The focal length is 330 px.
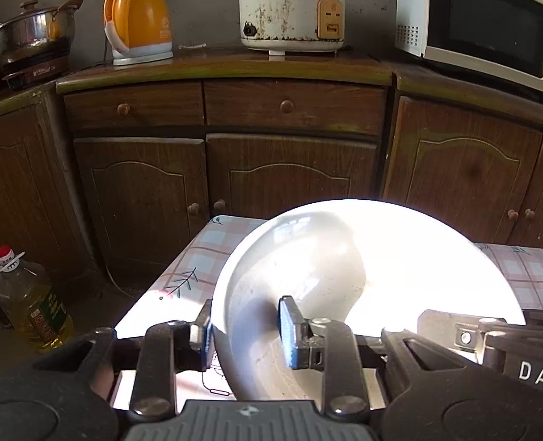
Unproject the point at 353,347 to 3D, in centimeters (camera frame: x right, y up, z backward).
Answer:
(2.3, -3.6, -8.7)

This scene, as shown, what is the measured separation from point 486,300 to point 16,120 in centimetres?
92.5

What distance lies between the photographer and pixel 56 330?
77.1 centimetres

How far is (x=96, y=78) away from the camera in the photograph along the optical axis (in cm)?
64.2

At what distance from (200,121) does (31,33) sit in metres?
0.617

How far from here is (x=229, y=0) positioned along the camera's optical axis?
933 mm

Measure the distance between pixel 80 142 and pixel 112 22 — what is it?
0.320m

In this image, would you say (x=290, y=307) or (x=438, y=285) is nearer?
(x=290, y=307)

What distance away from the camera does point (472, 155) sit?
2.055 feet

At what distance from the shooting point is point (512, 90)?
0.610 meters

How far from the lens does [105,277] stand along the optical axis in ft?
3.324

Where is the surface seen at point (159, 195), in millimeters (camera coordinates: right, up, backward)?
(-276, 64, -793)

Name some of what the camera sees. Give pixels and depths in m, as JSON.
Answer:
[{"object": "checked tablecloth", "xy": [199, 257], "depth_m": 0.497}, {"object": "white rice cooker", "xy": [293, 11], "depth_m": 0.648}, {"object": "microwave", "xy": [490, 24], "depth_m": 0.522}, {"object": "oil bottle", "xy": [30, 306], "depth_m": 0.682}, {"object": "large white bowl", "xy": [365, 266], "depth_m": 0.194}, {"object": "orange kettle", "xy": [137, 24], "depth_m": 0.676}]

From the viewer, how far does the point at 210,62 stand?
2.043 feet

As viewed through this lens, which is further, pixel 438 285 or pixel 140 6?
pixel 140 6

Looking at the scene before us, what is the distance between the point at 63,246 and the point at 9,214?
0.202 metres

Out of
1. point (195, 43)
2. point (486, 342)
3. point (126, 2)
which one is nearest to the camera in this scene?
point (486, 342)

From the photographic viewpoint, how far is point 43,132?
26.71 inches
